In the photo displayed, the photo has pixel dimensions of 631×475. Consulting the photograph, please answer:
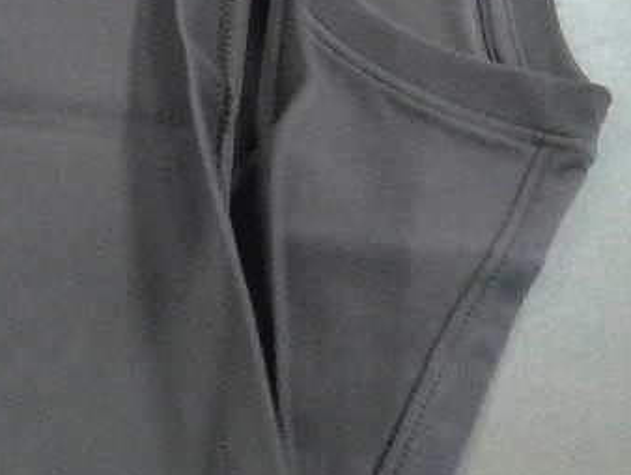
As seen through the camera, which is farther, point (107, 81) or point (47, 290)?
point (107, 81)

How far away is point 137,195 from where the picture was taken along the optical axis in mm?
217

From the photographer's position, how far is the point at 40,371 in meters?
0.195

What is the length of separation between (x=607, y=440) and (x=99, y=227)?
131 millimetres

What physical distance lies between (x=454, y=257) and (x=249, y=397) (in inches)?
2.54

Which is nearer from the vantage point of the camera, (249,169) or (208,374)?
(208,374)

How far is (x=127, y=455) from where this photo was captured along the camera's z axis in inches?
7.56

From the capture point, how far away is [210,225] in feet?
0.716

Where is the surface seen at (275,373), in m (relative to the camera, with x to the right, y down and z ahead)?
(-0.010, 0.032, 0.206)

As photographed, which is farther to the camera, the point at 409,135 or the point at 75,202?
the point at 409,135

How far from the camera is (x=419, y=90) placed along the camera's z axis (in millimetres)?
245

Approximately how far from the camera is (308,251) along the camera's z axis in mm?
218

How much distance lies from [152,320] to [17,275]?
0.034 m

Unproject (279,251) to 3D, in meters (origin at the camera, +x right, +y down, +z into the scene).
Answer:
(-0.009, 0.003, 0.217)

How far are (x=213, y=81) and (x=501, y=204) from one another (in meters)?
0.084

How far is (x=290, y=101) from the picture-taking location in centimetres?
23.4

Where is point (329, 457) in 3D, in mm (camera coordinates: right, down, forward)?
(3, 49, 200)

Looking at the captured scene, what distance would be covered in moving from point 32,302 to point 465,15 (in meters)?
0.150

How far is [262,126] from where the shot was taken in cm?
23.1

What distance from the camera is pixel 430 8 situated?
0.259 meters

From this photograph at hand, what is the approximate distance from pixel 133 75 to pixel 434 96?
0.275 feet
